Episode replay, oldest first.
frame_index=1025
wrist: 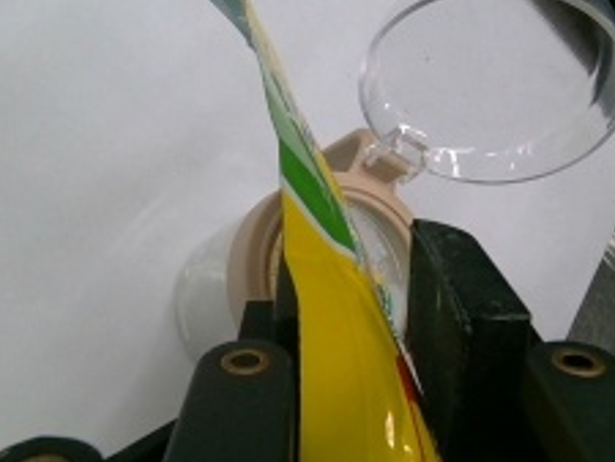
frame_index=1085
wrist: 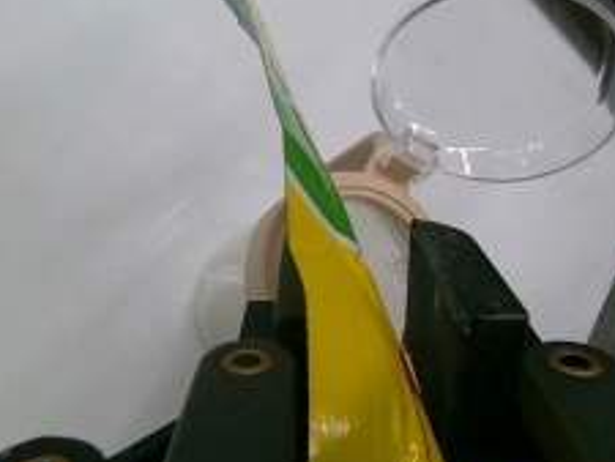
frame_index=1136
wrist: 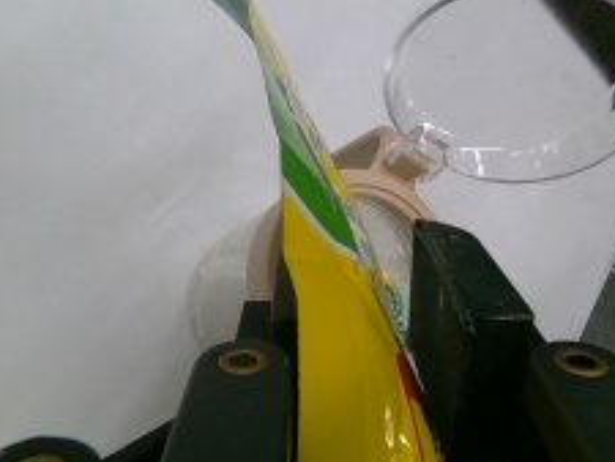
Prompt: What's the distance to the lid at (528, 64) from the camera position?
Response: Its depth is about 188 millimetres.

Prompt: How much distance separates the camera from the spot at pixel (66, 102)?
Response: Approximately 265 millimetres.

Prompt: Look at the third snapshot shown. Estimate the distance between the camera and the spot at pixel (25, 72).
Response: The camera is 260 millimetres from the spot at pixel (25, 72).

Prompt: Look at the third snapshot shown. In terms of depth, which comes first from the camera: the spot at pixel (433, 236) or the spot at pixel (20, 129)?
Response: Should be the spot at pixel (433, 236).

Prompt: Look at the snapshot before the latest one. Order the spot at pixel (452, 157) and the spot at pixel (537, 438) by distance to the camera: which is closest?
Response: I'd say the spot at pixel (537, 438).

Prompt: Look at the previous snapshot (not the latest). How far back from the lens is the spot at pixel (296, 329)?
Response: Somewhere near 90 millimetres.

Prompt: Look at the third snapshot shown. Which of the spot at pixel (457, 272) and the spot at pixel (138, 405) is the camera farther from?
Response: That's the spot at pixel (138, 405).

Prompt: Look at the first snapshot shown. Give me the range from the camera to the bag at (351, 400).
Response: The camera is 79 millimetres from the bag at (351, 400).

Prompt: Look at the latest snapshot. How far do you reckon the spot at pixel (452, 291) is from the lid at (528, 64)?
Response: It's about 130 millimetres.

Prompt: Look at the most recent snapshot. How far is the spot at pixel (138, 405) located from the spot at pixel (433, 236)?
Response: approx 189 millimetres

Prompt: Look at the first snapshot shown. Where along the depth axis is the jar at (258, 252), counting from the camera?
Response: 197 millimetres, roughly.

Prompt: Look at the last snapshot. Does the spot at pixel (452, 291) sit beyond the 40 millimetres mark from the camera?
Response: Yes.

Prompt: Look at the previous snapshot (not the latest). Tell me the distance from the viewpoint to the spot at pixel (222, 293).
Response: The spot at pixel (222, 293) sits about 285 millimetres away.

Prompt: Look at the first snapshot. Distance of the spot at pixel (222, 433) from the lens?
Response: The spot at pixel (222, 433) sits about 62 millimetres away.

